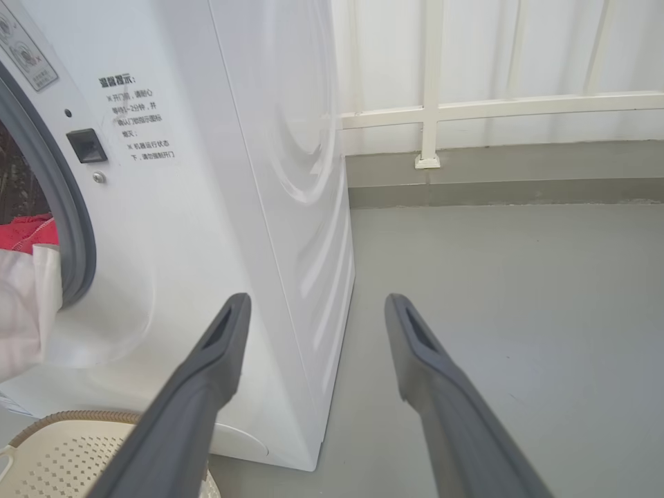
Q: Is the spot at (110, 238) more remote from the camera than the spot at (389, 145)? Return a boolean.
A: False
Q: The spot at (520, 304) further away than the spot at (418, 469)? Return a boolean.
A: True
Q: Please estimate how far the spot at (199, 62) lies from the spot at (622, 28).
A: 104.1 cm.
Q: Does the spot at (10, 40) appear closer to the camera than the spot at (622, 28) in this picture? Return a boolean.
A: True
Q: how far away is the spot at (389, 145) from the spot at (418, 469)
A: 81.4 cm.
